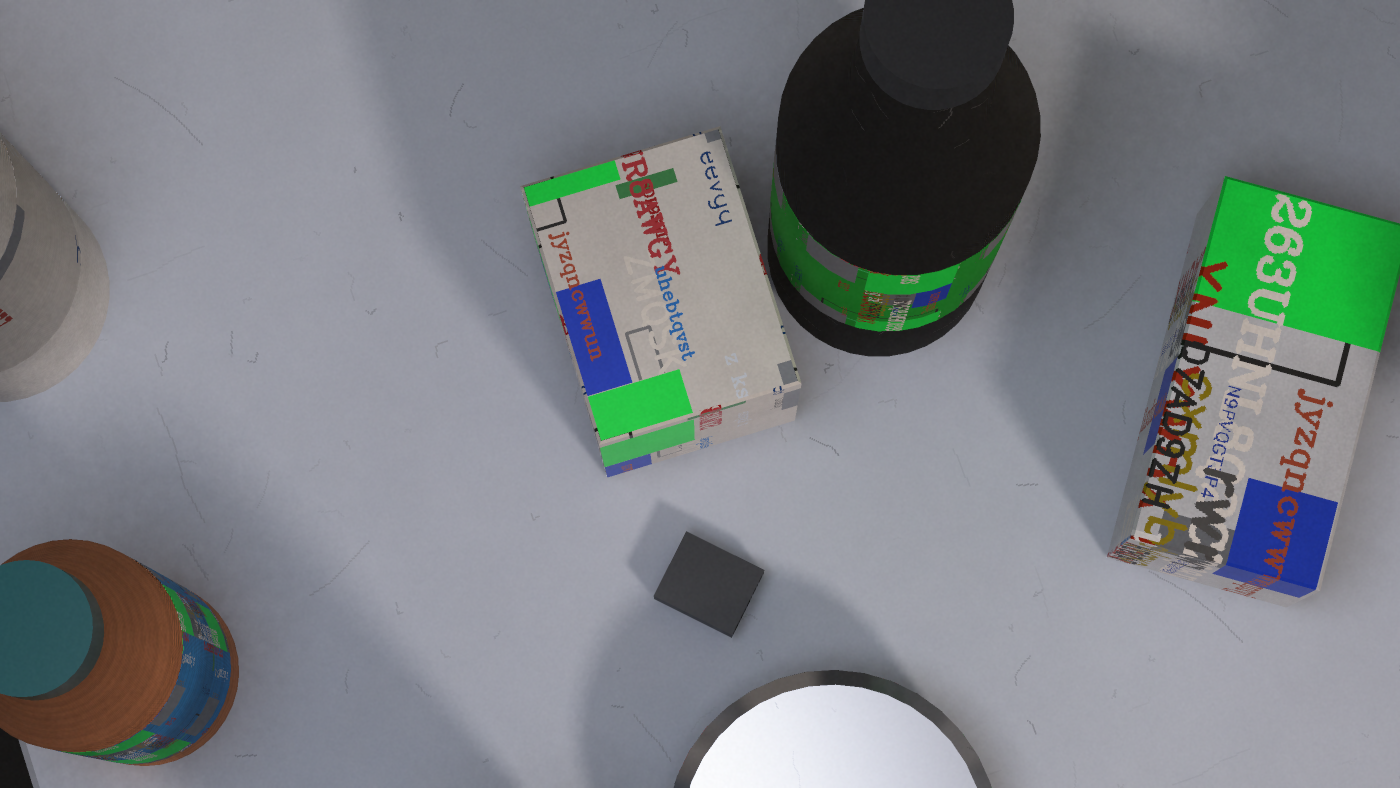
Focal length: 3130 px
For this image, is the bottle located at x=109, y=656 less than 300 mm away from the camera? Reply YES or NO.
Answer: NO
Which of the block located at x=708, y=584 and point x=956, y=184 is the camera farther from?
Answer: The more distant is the block located at x=708, y=584.
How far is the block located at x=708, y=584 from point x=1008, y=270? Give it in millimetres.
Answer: Roughly 119 mm.
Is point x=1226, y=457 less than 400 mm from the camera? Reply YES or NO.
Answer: NO
